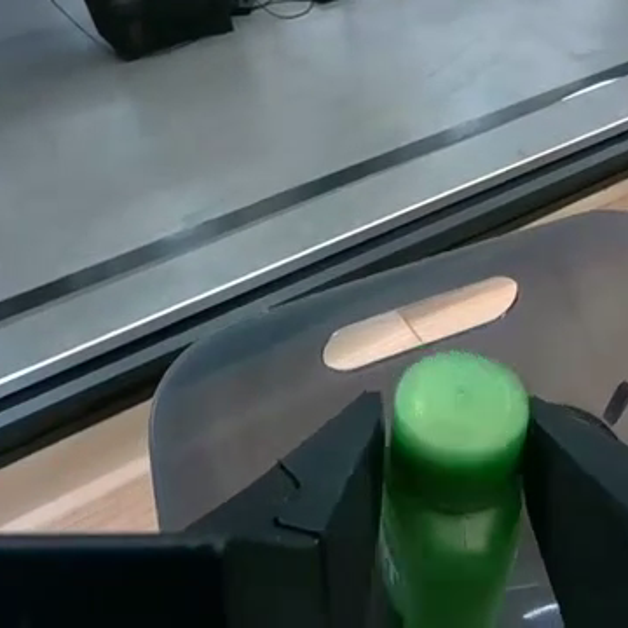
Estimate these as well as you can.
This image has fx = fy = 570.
- Up/down to aim the jaws at the green bottle at (461,403) (camera frame): up
